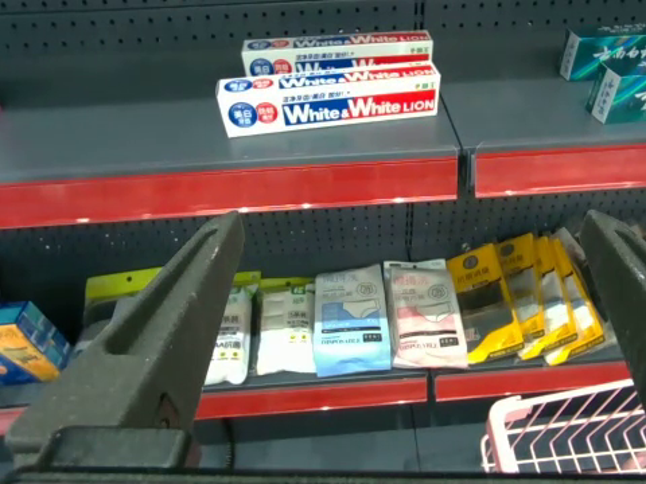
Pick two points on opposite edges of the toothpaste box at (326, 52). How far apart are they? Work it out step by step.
Real span ≈ 20.6 cm
Opposite edges: (242, 58), (432, 46)
Apparent span = √((432 - 242)² + (58 - 46)²) = 190 px
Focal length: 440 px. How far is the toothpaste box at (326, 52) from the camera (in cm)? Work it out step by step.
Depth = focal length · real span / apparent span = 440 · 20.6 / 190 = 47.7 cm
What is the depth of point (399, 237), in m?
0.84
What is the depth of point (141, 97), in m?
0.50
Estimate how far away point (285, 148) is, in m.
0.40
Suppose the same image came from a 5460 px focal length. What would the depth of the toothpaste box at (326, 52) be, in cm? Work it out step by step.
Depth = focal length · real span / apparent span = 5460 · 20.6 / 190 = 592.0 cm
